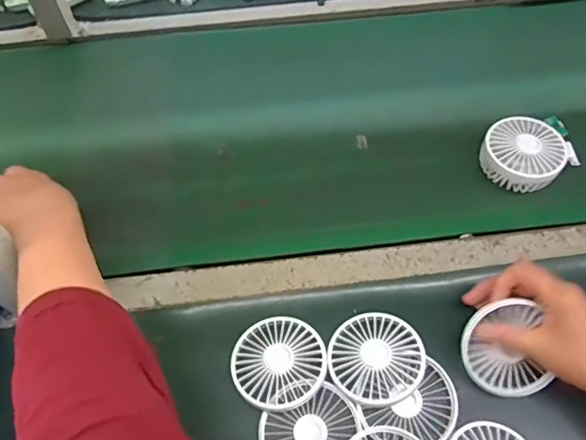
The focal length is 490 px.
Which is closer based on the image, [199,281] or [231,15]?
[199,281]

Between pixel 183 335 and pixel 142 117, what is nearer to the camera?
pixel 183 335

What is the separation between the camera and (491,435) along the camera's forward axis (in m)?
0.421

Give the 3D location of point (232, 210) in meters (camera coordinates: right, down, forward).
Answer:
(-0.071, -0.012, 0.570)

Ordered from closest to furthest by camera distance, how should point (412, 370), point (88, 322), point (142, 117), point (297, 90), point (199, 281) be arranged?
point (88, 322) → point (412, 370) → point (199, 281) → point (142, 117) → point (297, 90)

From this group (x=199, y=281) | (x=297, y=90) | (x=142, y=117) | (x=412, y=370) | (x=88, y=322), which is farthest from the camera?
(x=297, y=90)

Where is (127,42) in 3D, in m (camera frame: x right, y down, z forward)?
(-0.244, -0.261, 0.714)

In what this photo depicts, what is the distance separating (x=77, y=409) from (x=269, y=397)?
20.1 cm

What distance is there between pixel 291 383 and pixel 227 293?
119mm

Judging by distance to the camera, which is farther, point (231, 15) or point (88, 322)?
point (231, 15)

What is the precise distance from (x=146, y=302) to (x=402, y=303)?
0.866ft

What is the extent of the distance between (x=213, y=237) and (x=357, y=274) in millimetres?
170

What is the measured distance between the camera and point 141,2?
76.1cm

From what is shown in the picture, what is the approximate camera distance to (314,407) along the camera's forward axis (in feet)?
1.468

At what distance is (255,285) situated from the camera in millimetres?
512

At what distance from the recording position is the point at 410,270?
51.2 cm

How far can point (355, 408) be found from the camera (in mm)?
440

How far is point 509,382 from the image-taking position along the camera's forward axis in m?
0.453

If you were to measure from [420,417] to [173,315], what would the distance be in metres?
0.255

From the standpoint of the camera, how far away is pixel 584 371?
400 millimetres

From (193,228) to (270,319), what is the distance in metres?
0.152

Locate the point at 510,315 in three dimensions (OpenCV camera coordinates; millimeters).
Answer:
(197, 87, 440)

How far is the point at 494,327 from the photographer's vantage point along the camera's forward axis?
1.419 ft
